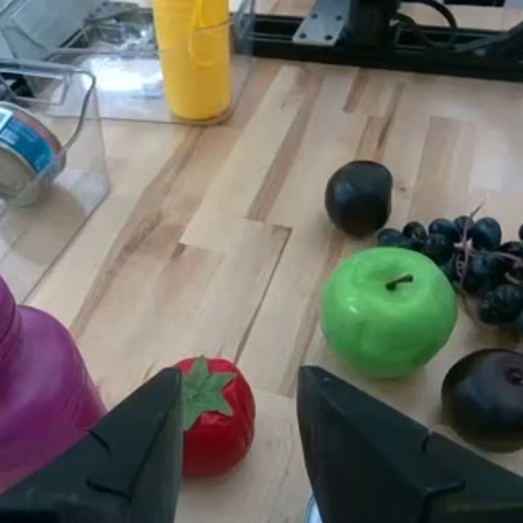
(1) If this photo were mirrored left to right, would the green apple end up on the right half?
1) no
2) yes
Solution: 1
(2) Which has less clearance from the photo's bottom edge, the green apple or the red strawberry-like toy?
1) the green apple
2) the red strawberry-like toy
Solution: 2
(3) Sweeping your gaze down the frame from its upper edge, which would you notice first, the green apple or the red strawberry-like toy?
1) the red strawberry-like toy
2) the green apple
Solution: 2
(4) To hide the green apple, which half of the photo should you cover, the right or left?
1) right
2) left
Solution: 1
